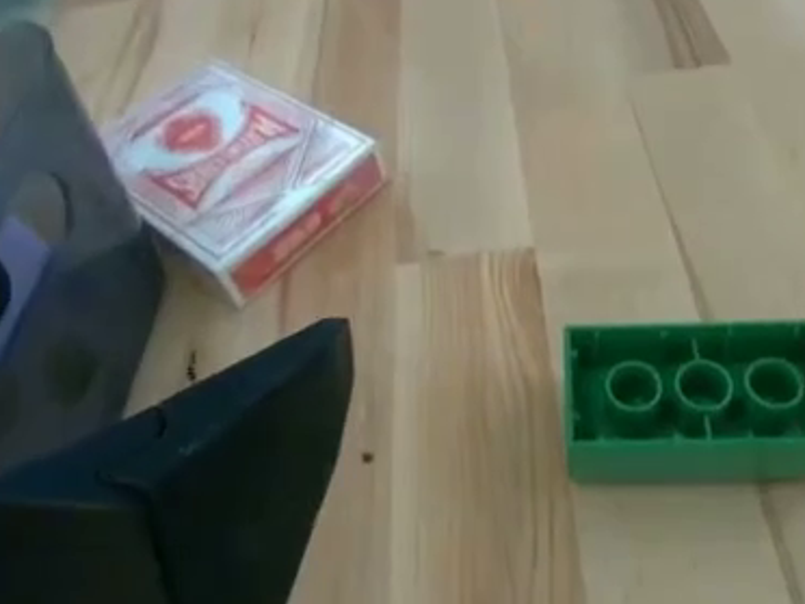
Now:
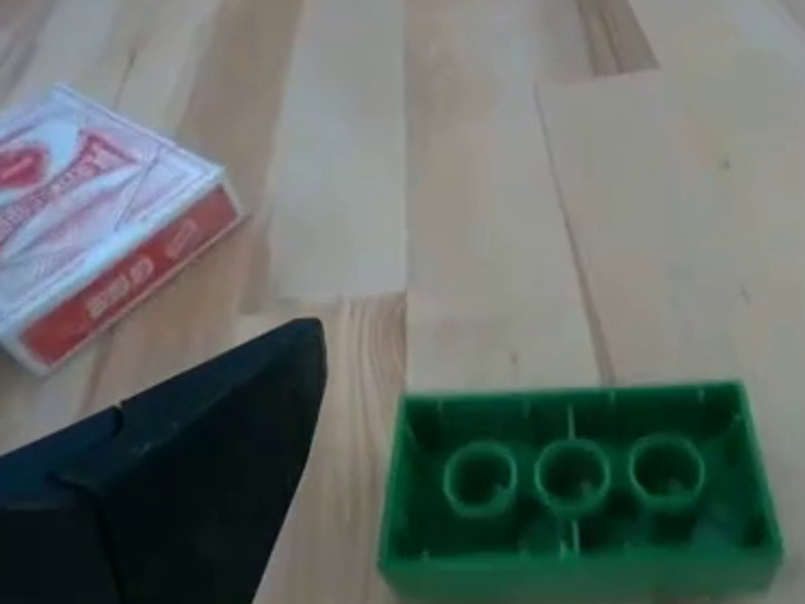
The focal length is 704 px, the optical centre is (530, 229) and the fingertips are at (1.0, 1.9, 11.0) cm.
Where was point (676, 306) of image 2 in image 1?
[757, 265]
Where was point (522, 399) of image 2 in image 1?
[660, 330]
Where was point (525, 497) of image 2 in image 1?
[668, 400]
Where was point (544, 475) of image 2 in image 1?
[681, 384]
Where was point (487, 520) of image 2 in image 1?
[642, 415]
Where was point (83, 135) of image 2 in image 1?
[245, 106]
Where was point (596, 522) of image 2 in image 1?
[720, 420]
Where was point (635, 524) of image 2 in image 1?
[749, 422]
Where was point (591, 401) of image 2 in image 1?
[713, 332]
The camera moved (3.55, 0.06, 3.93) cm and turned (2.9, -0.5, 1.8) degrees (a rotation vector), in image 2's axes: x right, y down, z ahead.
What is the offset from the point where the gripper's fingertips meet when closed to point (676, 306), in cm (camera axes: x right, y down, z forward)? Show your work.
Match in image 1: (757, 265)
Lens distortion: small
Without the rotation = (757, 265) rotated by (-2.9, 0.5, -1.8) degrees = (766, 294)
Parallax in x = 766 − 676 = 90 px
Pixels from centre = 766 − 530 = 236 px
Depth = (focal length × move right − pixels from centre × move ahead) / parallax = (704 × 3.55 − 236 × 3.93) / 90 = (2499.2 − 927.48) / 90 = 1571.72 / 90 = 17.5 cm
Right of the camera = (x − centre x) × depth / focal length = (676 − 530) × 17.5 / 704 = 3.6 cm
Down from the camera = (y − centre y) × depth / focal length = (306 − 229) × 17.5 / 704 = 1.9 cm
Offset = (right, down, depth) − fingertips = (3.6, 1.9, 17.5) − (1.0, 1.9, 11.0) = (2.6, 0.0, 6.5) cm
Between the fingers? no
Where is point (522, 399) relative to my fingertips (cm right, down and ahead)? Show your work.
Match in image 1: (660, 330)
Lens distortion: small
Without the rotation = (660, 330) rotated by (-2.9, 0.5, -1.8) degrees = (671, 363)
Parallax in x = 671 − 522 = 149 px
Pixels from centre = 671 − 530 = 141 px
Depth = (focal length × move right − pixels from centre × move ahead) / parallax = (704 × 3.55 − 141 × 3.93) / 149 = (2499.2 − 554.13) / 149 = 1945.07 / 149 = 13.1 cm
Right of the camera = (x − centre x) × depth / focal length = (522 − 530) × 13.1 / 704 = -0.1 cm
Down from the camera = (y − centre y) × depth / focal length = (399 − 229) × 13.1 / 704 = 3.2 cm
Offset = (right, down, depth) − fingertips = (-0.1, 3.2, 13.1) − (1.0, 1.9, 11.0) = (-1.1, 1.3, 2.1) cm
Between the fingers? no
